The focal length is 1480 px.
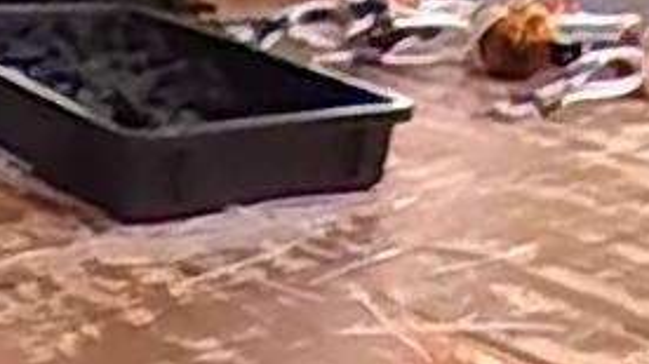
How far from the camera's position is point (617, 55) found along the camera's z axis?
4.883ft

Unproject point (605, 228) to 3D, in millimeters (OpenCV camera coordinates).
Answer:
(198, 33, 1032)

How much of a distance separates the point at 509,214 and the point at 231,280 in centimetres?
25.1

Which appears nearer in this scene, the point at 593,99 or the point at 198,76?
the point at 198,76

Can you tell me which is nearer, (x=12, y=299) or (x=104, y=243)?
(x=12, y=299)

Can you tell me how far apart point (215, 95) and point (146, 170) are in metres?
0.24

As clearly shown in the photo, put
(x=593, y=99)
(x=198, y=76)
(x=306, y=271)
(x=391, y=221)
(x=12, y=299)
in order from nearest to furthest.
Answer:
1. (x=12, y=299)
2. (x=306, y=271)
3. (x=391, y=221)
4. (x=198, y=76)
5. (x=593, y=99)

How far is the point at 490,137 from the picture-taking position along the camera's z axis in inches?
51.28

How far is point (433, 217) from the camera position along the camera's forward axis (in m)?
1.04

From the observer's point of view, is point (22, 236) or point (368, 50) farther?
point (368, 50)

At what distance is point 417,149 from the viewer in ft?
3.79

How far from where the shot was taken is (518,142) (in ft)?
4.21

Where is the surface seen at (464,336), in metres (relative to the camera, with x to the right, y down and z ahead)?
(0.076, 0.084, 0.797)

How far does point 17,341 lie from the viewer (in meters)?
0.73

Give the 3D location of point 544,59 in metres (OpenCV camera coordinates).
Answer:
(0.220, -0.122, 1.474)

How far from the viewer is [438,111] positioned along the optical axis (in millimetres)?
1361

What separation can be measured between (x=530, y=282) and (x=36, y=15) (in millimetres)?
540

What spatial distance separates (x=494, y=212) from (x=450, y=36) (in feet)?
1.77

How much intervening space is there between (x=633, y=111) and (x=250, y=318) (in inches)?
29.42

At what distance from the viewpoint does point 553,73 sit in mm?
1443

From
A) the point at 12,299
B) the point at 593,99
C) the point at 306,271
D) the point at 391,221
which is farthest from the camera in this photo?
the point at 593,99

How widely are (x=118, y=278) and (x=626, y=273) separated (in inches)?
12.66

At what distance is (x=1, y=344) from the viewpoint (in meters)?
0.73
